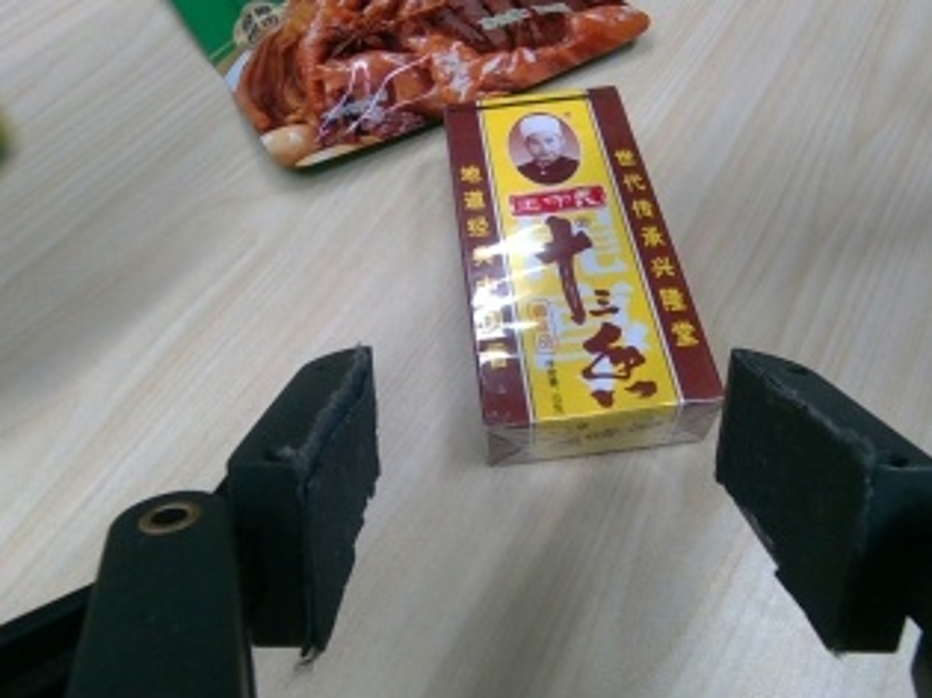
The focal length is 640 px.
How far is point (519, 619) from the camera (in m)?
0.151
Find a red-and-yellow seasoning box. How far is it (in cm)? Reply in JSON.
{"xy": [596, 368], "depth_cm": 15.8}
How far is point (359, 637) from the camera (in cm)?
15.0
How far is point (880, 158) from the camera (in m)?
0.226
